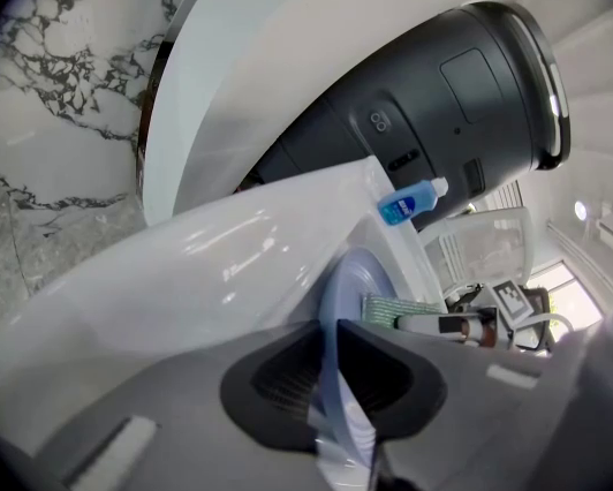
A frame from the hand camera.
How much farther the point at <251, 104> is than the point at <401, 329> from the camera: 0.066 meters.
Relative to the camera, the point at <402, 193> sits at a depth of 0.238 meters.
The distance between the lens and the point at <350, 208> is 0.176 meters.
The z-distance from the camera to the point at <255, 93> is 0.217 meters.
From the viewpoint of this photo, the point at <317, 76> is 0.242 meters away.
